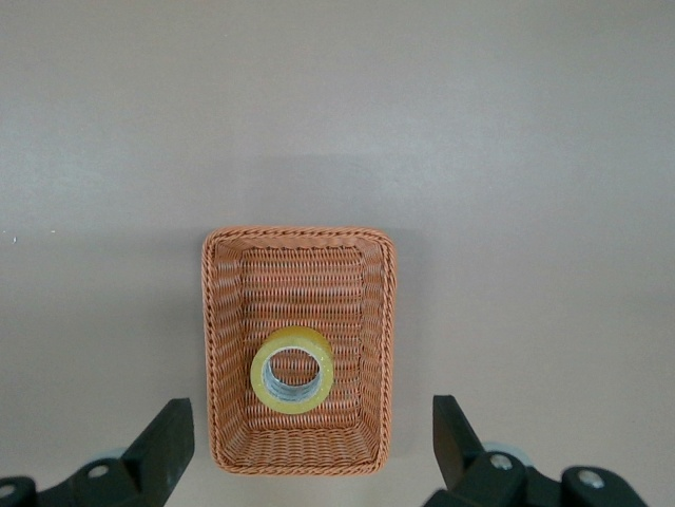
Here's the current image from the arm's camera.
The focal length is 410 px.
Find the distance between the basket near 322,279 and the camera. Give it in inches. Close to 22.7 in.
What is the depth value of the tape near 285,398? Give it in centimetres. I'd estimate 56.2 cm.
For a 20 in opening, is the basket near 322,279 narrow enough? Yes.
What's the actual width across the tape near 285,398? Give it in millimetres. 109 mm
